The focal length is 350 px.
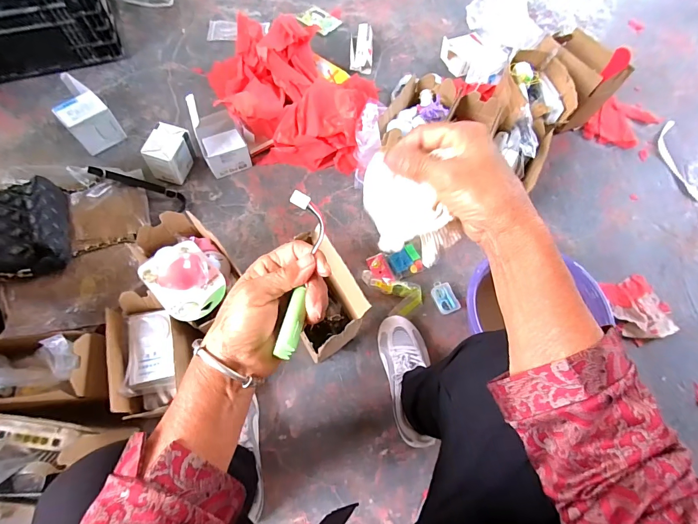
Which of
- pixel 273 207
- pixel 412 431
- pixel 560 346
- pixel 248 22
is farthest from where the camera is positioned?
pixel 248 22

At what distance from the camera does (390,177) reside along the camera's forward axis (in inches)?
11.11

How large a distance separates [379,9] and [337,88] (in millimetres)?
588

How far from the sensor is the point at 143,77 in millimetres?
1073

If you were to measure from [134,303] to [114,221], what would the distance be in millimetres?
253

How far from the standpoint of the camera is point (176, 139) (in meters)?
0.851

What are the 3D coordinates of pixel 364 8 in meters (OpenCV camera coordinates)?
(0.054, -0.882, 1.236)

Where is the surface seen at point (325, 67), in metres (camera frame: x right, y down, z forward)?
(-0.070, -0.583, 1.064)

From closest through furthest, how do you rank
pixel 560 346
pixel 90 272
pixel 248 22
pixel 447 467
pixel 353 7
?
pixel 560 346, pixel 447 467, pixel 90 272, pixel 248 22, pixel 353 7

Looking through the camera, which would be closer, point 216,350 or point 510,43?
point 216,350

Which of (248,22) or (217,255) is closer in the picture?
(217,255)

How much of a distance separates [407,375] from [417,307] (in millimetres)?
200

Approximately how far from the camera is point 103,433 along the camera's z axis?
0.557 metres

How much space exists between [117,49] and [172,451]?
1.282 metres

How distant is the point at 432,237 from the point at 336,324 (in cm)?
49.4

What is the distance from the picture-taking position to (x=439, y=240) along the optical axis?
11.38 inches

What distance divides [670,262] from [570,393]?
94.3cm

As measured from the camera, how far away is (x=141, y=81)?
1067 millimetres

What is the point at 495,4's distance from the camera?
3.758ft

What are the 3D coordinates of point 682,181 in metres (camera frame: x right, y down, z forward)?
(0.958, -0.232, 1.018)

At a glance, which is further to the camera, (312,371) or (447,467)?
(312,371)

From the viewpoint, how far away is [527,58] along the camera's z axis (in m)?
0.913

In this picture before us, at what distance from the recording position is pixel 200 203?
0.890m
